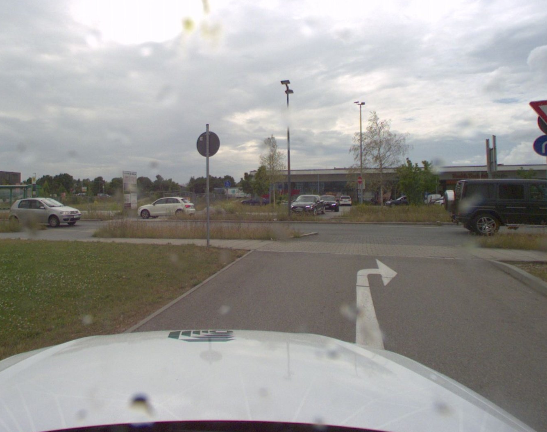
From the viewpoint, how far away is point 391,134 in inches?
1319

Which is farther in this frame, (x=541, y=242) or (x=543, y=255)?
(x=541, y=242)

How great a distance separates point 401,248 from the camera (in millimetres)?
10915

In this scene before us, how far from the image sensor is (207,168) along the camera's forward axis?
910cm

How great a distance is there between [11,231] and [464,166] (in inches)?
2812

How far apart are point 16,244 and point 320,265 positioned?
7.38m

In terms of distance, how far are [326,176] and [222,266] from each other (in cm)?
7284

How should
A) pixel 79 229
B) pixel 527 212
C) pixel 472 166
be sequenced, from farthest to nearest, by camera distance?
pixel 472 166 → pixel 79 229 → pixel 527 212

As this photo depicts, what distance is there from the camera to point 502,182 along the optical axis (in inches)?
609

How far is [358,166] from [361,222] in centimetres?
1491

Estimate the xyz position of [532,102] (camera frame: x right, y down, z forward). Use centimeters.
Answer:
(443, -203, 795)

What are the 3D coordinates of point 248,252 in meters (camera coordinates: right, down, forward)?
(-0.64, 0.79, 9.16)

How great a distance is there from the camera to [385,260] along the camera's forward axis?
335 inches

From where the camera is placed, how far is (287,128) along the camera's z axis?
69.2ft

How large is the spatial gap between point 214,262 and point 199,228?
5.81 m

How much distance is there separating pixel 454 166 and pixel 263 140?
155ft

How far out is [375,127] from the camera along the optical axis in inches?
1332

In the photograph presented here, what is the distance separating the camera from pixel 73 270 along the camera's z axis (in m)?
6.52

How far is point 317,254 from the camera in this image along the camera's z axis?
9068 millimetres

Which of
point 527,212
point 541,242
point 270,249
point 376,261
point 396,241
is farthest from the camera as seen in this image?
point 527,212

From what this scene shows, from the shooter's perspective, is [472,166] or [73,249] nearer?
[73,249]

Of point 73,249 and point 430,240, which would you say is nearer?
point 73,249

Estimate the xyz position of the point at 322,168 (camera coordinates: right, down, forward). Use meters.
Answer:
(8.07, -8.67, 74.73)
